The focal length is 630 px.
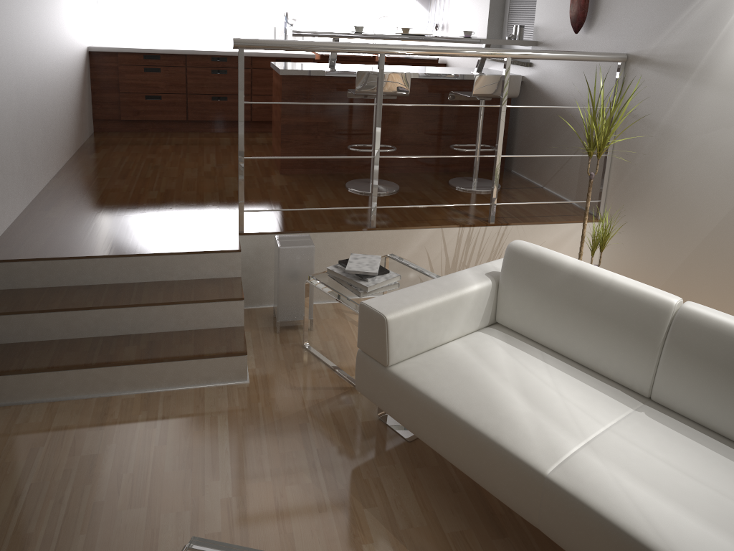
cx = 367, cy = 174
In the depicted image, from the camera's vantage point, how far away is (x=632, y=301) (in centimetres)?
226

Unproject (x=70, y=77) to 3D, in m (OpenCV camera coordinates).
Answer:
(-2.35, -0.77, 4.98)

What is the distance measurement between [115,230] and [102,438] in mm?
1246

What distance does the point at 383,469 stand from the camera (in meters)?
2.35

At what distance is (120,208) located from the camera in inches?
149

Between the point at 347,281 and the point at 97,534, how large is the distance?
1376 millimetres

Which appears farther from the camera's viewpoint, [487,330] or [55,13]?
[55,13]

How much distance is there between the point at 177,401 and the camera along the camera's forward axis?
2697 millimetres

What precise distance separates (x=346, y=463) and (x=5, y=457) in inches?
49.6

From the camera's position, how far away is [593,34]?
4101mm

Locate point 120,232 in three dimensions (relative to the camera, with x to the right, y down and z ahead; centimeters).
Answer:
(-133, 31, 337)

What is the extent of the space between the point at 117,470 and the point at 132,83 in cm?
432

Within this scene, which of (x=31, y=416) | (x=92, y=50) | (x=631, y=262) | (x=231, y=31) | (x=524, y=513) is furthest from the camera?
(x=231, y=31)

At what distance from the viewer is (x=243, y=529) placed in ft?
6.72

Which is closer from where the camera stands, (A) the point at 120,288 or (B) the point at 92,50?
(A) the point at 120,288

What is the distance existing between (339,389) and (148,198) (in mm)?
1907

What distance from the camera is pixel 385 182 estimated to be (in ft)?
15.1

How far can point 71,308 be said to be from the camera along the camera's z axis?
112 inches

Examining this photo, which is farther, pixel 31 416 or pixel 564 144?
pixel 564 144

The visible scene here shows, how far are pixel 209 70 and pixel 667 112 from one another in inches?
164

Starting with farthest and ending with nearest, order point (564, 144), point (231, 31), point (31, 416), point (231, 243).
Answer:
point (231, 31) → point (564, 144) → point (231, 243) → point (31, 416)

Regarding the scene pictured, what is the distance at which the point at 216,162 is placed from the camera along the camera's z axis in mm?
5020

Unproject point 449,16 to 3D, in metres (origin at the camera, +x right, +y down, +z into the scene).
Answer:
(0.86, -1.65, 6.51)
